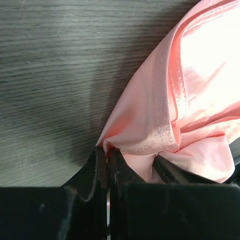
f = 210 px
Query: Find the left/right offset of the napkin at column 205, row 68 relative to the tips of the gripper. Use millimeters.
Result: right 79
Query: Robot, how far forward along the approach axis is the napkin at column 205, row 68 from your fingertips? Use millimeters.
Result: 57
